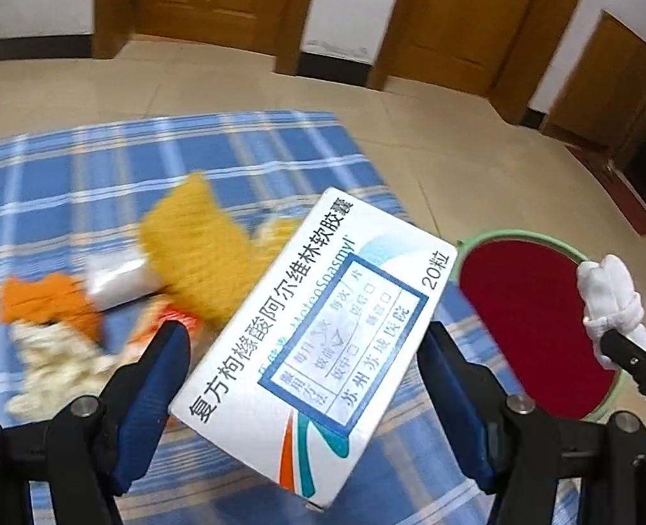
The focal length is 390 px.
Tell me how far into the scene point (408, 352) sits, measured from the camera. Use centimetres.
10.0 centimeters
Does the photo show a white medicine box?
yes
